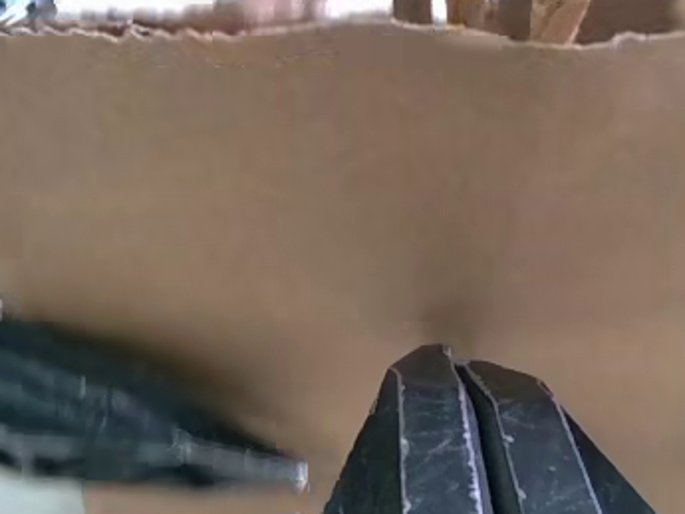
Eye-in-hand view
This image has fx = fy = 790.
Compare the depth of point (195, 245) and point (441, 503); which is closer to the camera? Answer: Point (441, 503) is closer.
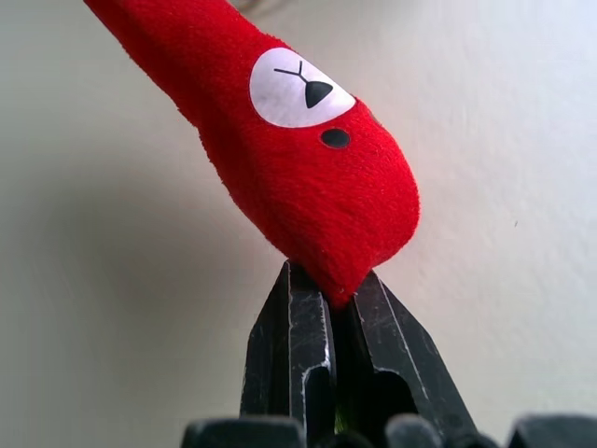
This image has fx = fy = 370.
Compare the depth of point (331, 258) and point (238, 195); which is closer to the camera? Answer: Point (331, 258) is closer.
